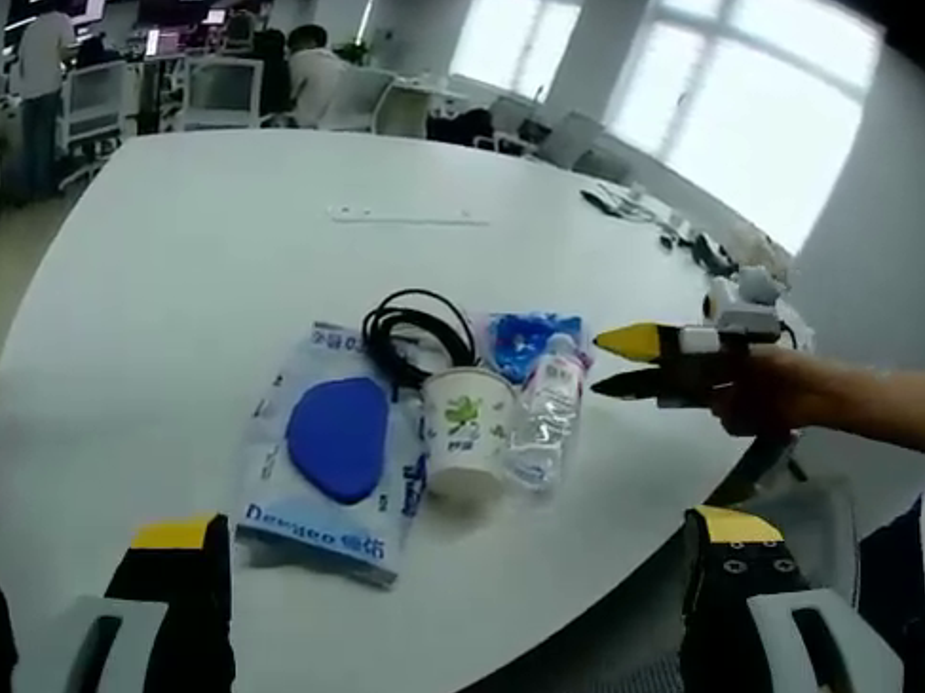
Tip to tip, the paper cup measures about 9.9 cm.
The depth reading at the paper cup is 28.2 cm.
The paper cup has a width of 5.7 cm.
